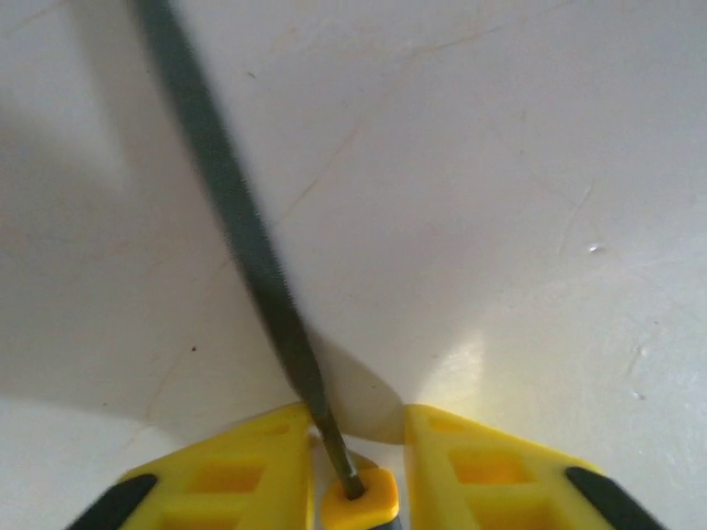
1. Using depth, how far is the spot at (391,458) from the spot at (60,467)?
Around 7.1 centimeters, point to point.
2. i need the depth for the spot at (440,251)
About 7.7 centimeters from the camera.
3. Work out how far the spot at (370,61) is from the camera's viewpoint.
About 6.7 centimeters.
4. If you measured from the camera, how much farther would the spot at (60,467) be than the spot at (404,84)?
It's 2.5 centimeters farther away.
5. What is the depth value of the spot at (391,458)?
It's 9.3 centimeters away.
6. Measure how far the spot at (404,84) and the spot at (440,251) are from each other.
I get 2.8 centimeters.
